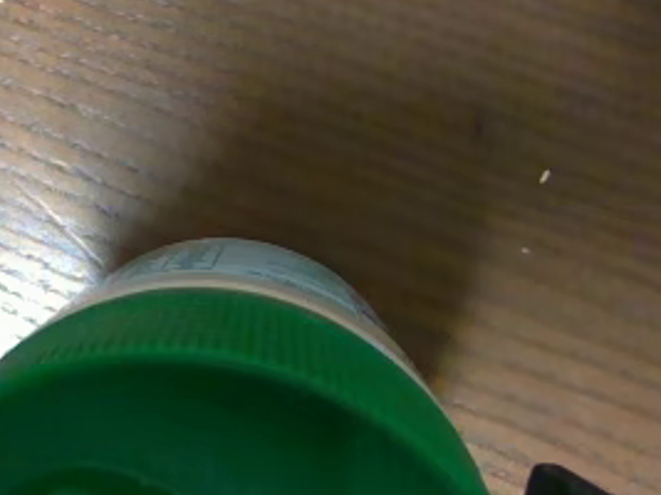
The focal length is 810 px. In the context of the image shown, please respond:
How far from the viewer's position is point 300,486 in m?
0.069

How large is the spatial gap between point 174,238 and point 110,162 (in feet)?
0.062

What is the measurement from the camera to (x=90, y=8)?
0.143 metres

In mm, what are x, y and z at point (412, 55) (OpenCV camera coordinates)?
(13, -34, 148)

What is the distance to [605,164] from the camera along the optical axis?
15.3 cm

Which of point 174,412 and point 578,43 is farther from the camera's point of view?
point 578,43

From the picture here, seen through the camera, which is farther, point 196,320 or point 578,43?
point 578,43

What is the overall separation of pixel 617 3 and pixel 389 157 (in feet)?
0.148

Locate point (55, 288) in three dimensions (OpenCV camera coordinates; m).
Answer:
(-0.053, 0.008, 0.148)

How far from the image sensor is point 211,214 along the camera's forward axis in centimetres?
14.8

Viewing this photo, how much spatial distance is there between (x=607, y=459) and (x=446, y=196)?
0.056 metres

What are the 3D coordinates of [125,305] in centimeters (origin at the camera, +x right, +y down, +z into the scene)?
(-2.1, 0.6, 8.2)

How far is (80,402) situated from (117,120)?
0.088 m

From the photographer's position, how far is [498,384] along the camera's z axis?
15.6 cm

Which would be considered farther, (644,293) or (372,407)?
(644,293)

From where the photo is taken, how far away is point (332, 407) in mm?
69

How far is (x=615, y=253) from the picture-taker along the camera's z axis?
0.507 ft

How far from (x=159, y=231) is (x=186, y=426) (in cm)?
8.5

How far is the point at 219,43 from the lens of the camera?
0.477 feet

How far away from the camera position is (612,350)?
15.6 cm
